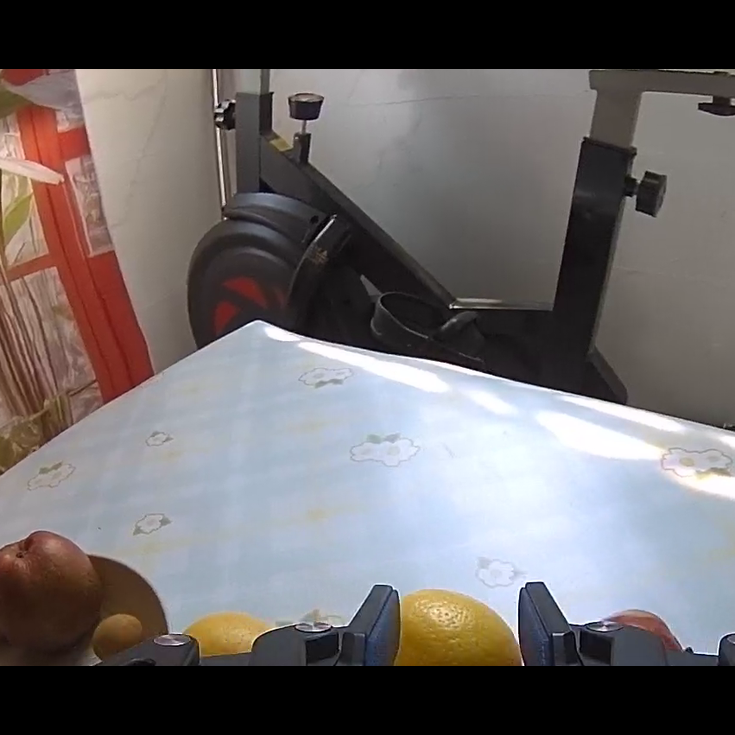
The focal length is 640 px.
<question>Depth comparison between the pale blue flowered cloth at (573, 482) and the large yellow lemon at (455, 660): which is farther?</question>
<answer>Probably the pale blue flowered cloth.</answer>
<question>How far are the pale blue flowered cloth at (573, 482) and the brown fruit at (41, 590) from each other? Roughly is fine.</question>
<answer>roughly 30 cm</answer>
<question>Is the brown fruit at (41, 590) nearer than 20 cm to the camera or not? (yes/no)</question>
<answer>No.</answer>
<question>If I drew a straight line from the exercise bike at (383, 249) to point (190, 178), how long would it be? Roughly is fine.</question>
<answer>Estimated: 62 cm.</answer>
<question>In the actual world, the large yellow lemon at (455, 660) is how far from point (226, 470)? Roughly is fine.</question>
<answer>Just about 27 cm.</answer>
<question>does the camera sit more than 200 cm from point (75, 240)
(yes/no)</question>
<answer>No.</answer>
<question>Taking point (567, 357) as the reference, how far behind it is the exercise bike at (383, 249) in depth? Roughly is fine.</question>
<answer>by 13 cm</answer>
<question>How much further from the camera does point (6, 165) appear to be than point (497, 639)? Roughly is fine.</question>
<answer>I'd say 54 cm.</answer>
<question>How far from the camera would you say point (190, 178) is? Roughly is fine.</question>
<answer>Around 135 cm.</answer>
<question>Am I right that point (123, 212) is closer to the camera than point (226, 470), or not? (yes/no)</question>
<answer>No.</answer>
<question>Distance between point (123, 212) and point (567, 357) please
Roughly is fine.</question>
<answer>Looks like 92 cm.</answer>
